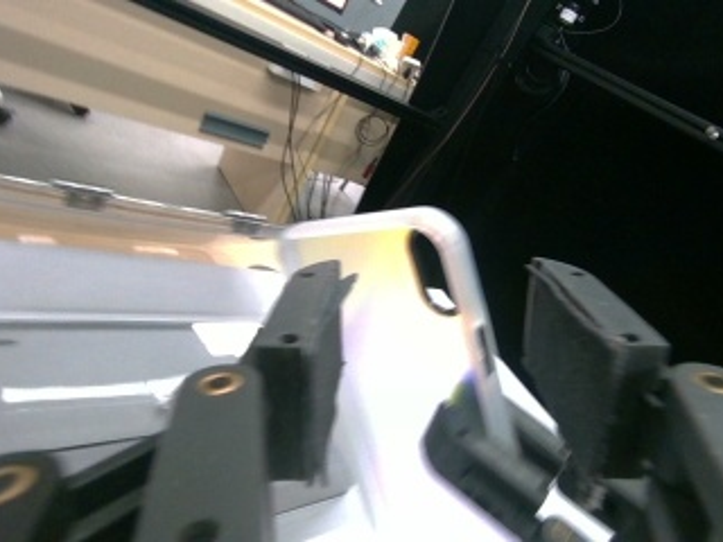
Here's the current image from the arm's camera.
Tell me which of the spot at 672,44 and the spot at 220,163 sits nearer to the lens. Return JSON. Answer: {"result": "spot at 672,44"}
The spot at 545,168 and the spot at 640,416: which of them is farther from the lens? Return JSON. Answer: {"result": "spot at 545,168"}
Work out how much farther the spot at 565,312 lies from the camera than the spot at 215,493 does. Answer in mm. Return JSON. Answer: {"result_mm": 42}
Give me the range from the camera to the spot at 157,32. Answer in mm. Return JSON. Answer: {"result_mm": 1261}
